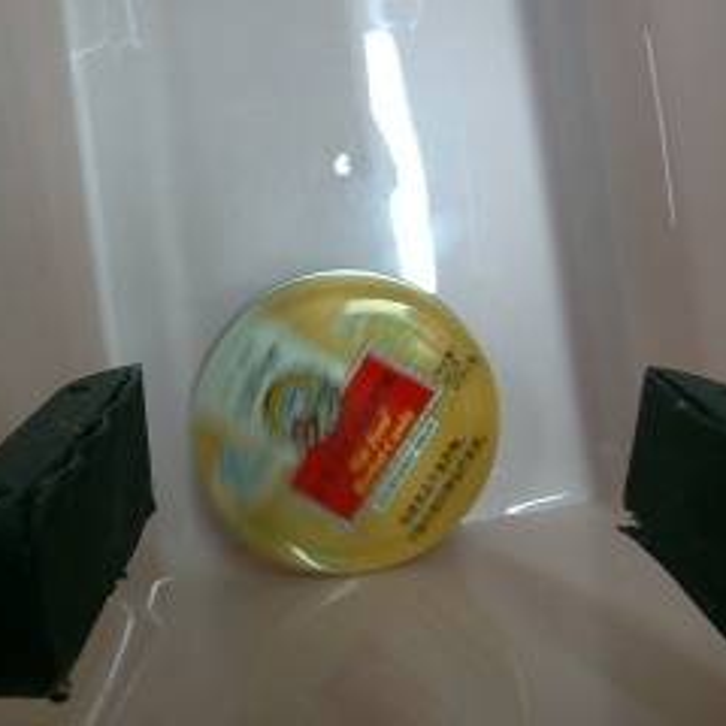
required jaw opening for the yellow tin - 7.9 cm
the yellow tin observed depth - 17.1 cm
